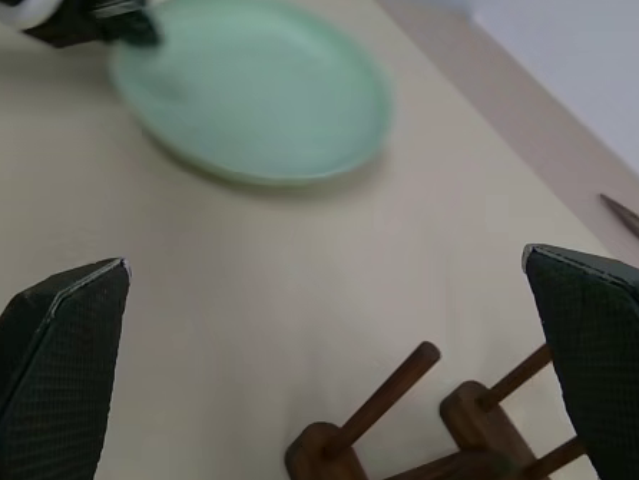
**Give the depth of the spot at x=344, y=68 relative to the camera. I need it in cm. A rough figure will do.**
48 centimetres

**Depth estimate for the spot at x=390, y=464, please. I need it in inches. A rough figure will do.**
10 inches

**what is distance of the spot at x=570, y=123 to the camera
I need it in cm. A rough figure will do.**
66 centimetres

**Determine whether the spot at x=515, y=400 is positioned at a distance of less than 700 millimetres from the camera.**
yes

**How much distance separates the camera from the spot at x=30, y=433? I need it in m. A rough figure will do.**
0.06 metres

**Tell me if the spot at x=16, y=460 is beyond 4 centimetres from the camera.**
yes

